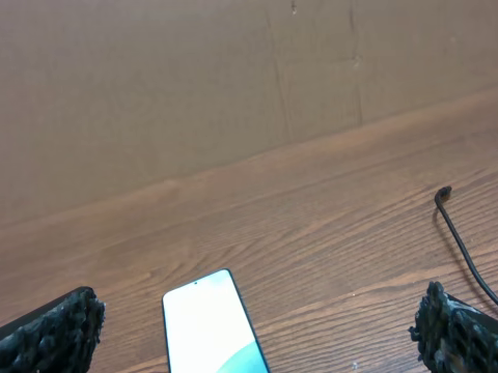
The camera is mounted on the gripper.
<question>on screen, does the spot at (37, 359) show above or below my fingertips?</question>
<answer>Below</answer>
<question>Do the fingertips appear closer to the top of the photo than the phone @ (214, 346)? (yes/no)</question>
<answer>Yes</answer>
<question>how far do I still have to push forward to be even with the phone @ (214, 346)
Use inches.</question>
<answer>4.7</answer>
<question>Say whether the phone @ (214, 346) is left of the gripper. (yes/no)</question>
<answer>Yes</answer>
